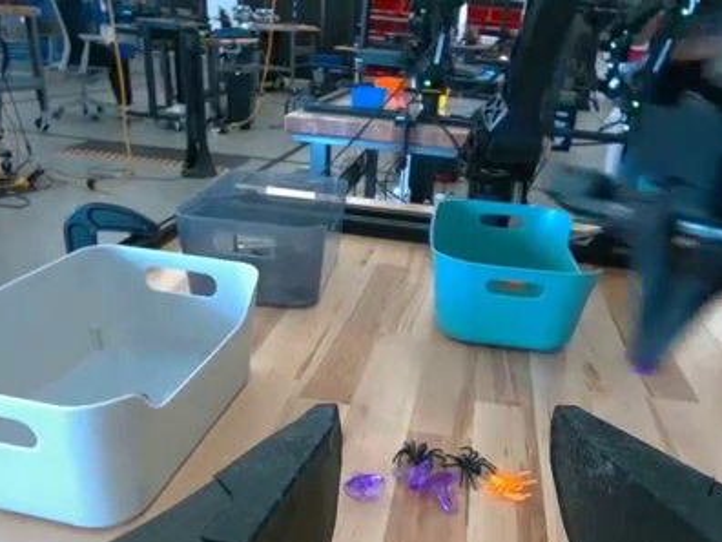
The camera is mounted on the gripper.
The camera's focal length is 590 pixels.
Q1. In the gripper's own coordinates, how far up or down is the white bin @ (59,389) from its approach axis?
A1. down 11.9 cm

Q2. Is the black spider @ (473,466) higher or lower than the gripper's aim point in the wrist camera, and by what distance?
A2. down 14.8 cm

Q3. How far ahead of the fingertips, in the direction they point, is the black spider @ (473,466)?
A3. 22.3 cm

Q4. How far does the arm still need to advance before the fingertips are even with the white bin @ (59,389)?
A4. 27.0 cm

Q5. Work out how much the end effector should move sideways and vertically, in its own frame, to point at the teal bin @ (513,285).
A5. right 8.6 cm, down 7.7 cm

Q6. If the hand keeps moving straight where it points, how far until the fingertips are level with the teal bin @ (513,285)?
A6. 38.8 cm

